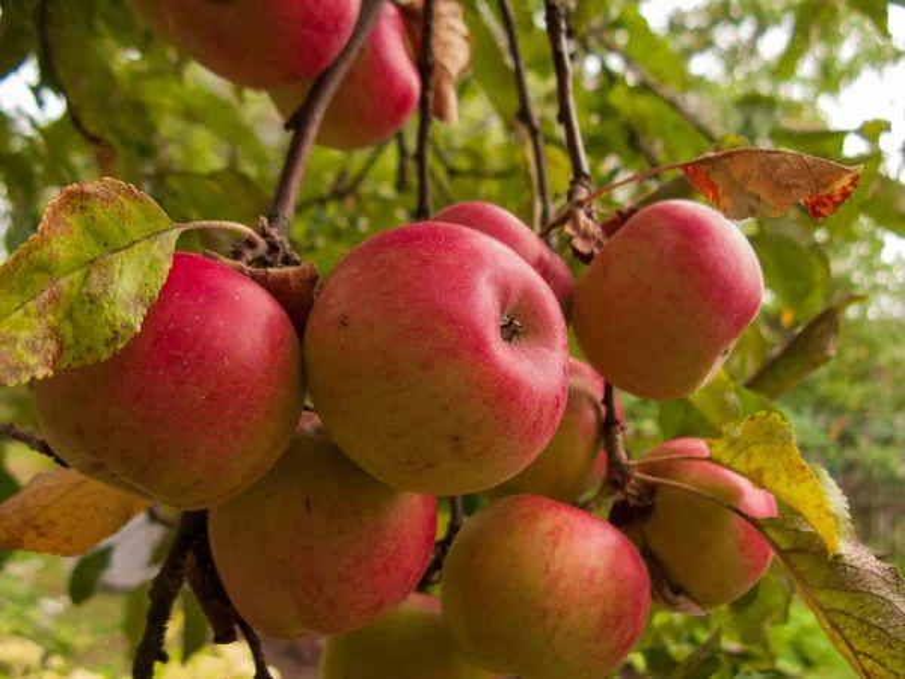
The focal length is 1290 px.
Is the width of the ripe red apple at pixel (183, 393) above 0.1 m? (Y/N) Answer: N.
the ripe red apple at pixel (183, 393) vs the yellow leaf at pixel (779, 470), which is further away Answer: The yellow leaf.
